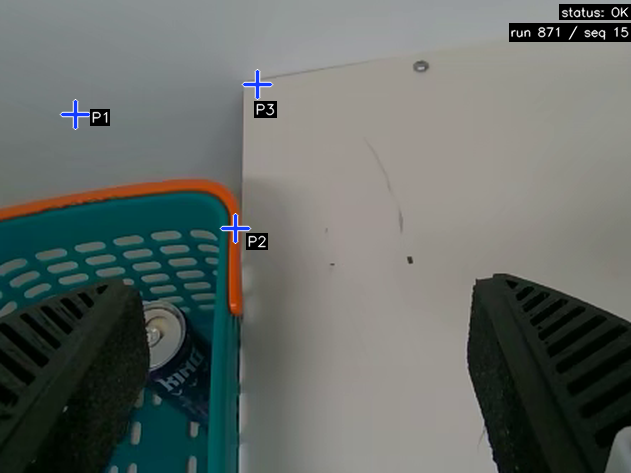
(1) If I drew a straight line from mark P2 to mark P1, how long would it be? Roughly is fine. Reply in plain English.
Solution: About 286 millimeters, straight-line.
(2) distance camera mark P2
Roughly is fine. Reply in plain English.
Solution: About 375 millimeters from the camera.
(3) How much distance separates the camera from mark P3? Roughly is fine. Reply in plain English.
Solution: Around 535 millimeters.
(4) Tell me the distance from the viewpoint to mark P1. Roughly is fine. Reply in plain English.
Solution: Roughly 561 millimeters.
